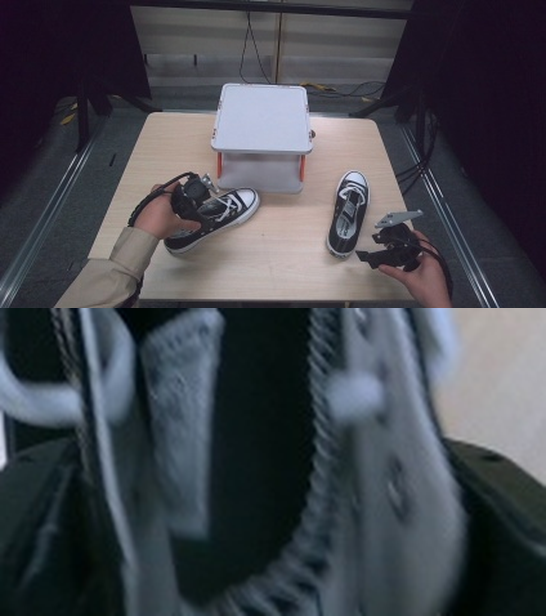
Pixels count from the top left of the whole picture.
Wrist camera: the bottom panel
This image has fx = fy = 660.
What's the spatial distance between the surface at [37, 560] and the surface at [471, 574]?
A) 3cm
B) 5cm
B) 5cm
Estimate the true distance between the surface at [22, 475] and the surface at [523, 520].
A) 6cm
B) 26cm
C) 10cm
D) 16cm
A) 6cm
What depth does the camera see the surface at [481, 333] at?
A) 8cm
B) 17cm
B) 17cm
